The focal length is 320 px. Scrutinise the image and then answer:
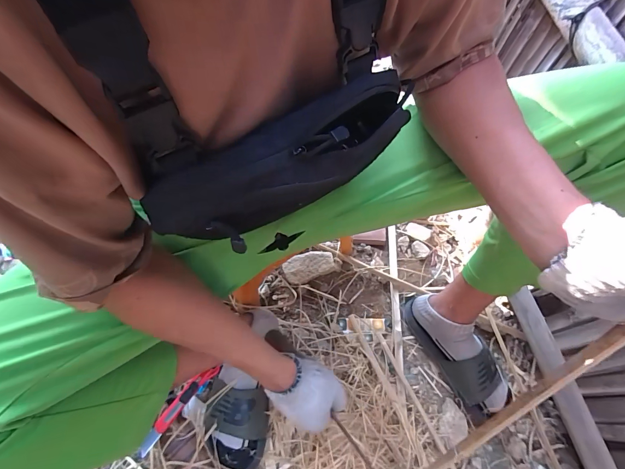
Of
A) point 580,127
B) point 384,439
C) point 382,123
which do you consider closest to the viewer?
point 382,123

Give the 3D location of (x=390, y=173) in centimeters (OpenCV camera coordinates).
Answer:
(10.8, -8.5, 44.6)

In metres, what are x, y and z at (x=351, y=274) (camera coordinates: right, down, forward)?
(0.094, 0.098, 0.781)

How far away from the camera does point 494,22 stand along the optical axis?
1.087 ft

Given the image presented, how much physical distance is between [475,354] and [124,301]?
0.626 meters

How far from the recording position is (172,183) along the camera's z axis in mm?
230

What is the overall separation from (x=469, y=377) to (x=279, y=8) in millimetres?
676

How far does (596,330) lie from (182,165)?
0.704m

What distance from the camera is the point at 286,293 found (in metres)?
0.754

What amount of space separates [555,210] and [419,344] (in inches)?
20.55

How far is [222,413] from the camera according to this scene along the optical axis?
56.9cm

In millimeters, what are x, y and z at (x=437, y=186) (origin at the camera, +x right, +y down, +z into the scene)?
(158, -60, 407)

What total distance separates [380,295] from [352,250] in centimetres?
13.1

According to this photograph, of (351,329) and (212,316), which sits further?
(351,329)

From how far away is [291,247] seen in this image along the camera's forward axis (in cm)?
46.6

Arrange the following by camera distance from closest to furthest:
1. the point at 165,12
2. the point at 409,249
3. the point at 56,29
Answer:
the point at 56,29 < the point at 165,12 < the point at 409,249

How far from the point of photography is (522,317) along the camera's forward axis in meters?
0.637

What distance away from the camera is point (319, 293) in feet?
2.439

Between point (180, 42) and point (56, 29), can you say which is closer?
point (56, 29)

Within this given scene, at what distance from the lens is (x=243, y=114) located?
0.827ft

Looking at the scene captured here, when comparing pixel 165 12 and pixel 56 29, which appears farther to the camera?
pixel 165 12

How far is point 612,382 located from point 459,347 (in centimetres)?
23.3

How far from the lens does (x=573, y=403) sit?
56.2cm
